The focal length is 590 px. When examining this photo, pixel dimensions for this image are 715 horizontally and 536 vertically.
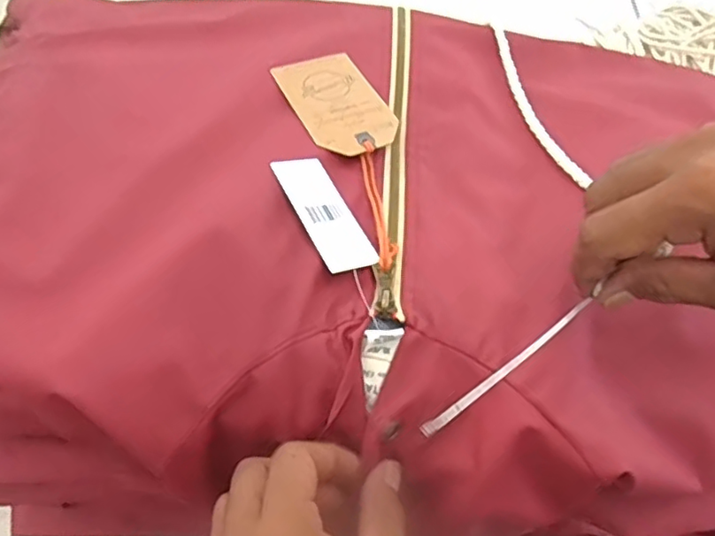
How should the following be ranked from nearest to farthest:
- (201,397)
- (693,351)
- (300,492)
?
(300,492)
(201,397)
(693,351)

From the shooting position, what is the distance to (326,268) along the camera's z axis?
31.1 centimetres

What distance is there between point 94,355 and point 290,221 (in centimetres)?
11.9

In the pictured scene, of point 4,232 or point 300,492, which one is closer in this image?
point 300,492

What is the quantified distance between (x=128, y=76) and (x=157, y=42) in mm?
45

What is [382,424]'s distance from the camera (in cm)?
29.7

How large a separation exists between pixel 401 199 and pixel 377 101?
0.263ft

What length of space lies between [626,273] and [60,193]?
0.29 meters

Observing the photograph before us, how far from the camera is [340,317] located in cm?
30.4

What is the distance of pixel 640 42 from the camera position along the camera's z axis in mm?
997

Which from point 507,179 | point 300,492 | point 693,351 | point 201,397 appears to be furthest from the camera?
point 507,179

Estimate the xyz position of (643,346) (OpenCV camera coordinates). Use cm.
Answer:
(15.5, 4.2, 31.9)

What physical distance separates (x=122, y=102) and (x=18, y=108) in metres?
0.06

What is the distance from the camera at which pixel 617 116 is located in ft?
1.43

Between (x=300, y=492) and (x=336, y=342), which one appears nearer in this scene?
(x=300, y=492)

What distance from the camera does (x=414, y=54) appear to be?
0.44 meters

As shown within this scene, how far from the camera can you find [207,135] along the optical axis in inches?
14.06

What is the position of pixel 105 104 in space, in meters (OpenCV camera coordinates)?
(-0.155, -0.100, 0.363)

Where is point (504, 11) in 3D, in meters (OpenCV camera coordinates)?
(0.275, -0.480, 1.100)

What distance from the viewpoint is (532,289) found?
1.078 feet

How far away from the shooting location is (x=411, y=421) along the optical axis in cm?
30.0

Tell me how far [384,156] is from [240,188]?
9.6 cm

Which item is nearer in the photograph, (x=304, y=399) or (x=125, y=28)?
(x=304, y=399)
